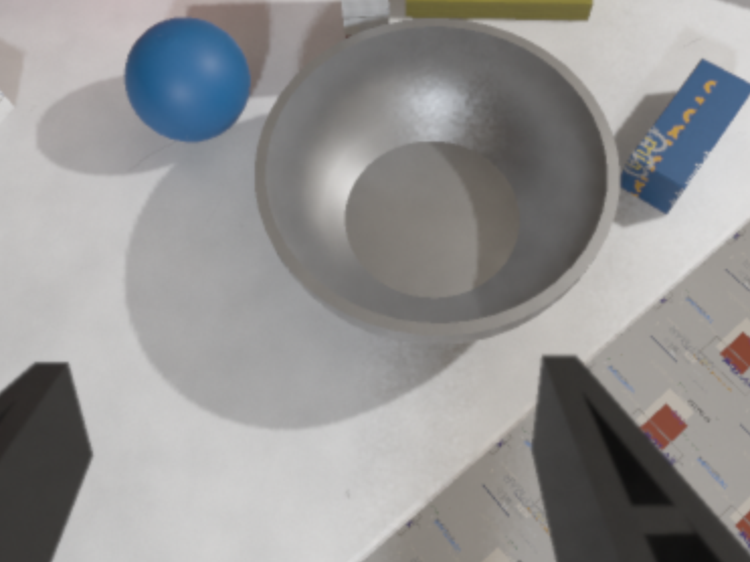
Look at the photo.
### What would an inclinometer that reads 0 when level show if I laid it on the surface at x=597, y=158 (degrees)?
82

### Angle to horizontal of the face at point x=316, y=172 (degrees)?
48

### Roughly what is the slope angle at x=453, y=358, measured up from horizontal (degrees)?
0

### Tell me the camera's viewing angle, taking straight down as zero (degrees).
21

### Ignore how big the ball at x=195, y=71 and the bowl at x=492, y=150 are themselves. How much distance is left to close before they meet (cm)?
3

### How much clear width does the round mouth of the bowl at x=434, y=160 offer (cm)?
13

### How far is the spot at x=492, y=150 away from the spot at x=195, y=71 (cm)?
14

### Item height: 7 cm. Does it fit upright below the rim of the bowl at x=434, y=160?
no

